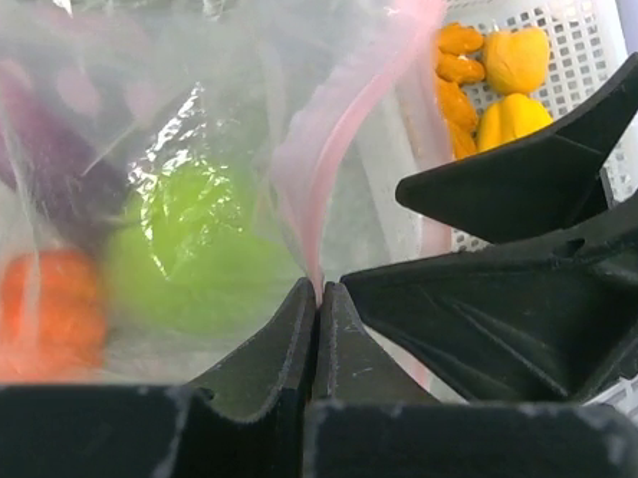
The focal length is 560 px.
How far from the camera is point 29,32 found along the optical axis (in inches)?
13.44

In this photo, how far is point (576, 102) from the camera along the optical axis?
0.50 metres

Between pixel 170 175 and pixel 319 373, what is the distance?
0.28 meters

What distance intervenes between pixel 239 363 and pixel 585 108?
0.20 m

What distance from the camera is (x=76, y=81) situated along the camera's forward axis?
34.2cm

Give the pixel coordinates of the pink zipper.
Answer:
(347, 138)

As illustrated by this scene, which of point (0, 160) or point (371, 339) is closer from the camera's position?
point (371, 339)

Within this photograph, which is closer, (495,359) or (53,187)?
(495,359)

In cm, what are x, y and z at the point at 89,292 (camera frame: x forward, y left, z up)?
(32.1, 12.8, -3.0)

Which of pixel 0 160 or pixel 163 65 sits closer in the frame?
pixel 0 160

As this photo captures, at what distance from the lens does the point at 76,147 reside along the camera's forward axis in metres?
0.33

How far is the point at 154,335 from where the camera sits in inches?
13.80

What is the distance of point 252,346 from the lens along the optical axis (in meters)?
0.10

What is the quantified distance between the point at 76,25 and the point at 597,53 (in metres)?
0.42

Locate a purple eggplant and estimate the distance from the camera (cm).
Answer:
(12, 131), 31.9 cm

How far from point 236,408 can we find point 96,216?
291 mm

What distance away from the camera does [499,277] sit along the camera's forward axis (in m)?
0.16

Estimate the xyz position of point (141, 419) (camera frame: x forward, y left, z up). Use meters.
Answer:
(0.033, 0.010, -0.010)

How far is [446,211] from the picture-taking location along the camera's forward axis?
0.26 meters
